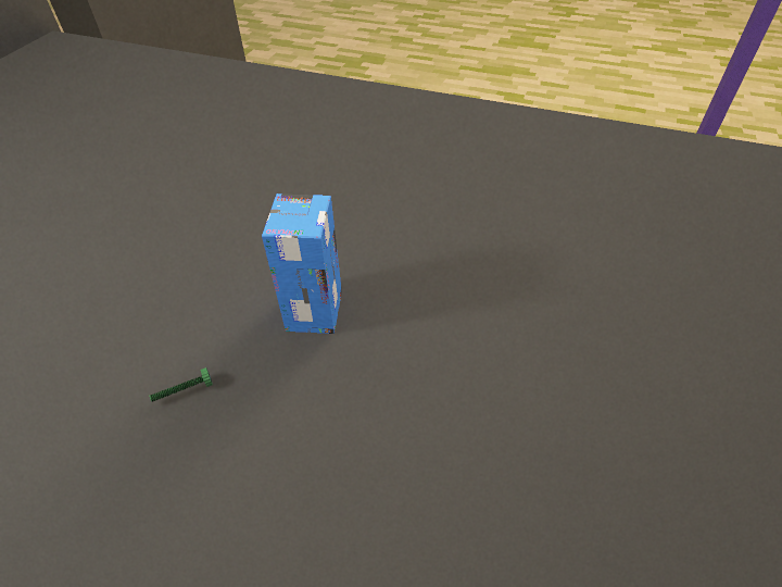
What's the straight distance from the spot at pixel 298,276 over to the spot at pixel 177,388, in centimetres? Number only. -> 10.5
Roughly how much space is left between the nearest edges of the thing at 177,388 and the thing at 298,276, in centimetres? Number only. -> 5.8
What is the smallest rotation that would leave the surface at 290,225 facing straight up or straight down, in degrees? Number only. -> 0
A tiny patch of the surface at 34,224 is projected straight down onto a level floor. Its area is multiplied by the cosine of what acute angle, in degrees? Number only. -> 0
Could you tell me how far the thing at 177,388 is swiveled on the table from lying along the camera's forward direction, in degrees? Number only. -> 64
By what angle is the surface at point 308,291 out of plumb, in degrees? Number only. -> 0
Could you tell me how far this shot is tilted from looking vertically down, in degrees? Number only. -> 42
